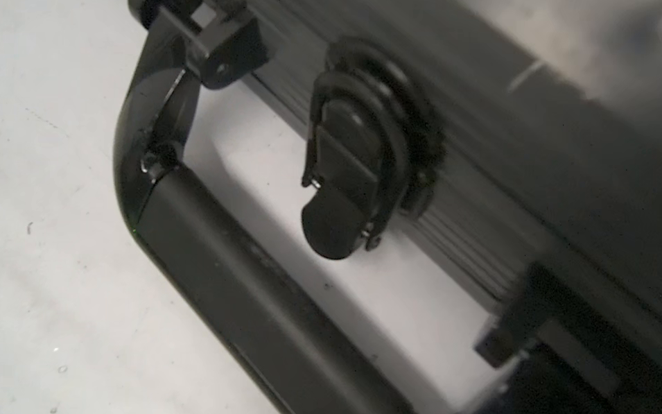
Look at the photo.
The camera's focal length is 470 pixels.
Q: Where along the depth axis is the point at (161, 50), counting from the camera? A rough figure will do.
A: 13 cm
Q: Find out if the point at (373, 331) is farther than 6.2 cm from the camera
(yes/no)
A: Yes
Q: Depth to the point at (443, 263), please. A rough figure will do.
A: 13 cm
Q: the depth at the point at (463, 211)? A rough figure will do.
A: 10 cm
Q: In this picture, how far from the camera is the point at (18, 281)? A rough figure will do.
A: 15 cm
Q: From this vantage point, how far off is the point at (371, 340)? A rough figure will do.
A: 14 cm
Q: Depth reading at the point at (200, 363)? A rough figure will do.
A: 14 cm
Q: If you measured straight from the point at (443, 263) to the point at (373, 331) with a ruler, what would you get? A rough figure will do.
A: 3 cm
